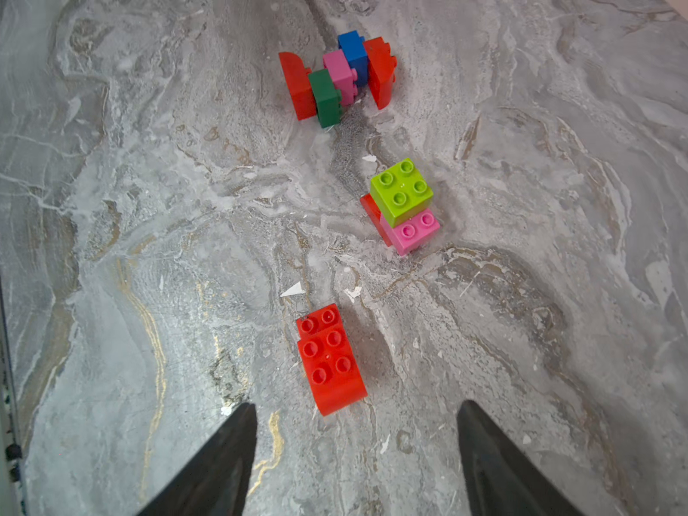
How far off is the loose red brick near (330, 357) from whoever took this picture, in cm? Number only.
18.6
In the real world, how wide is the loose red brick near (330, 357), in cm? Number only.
3.2
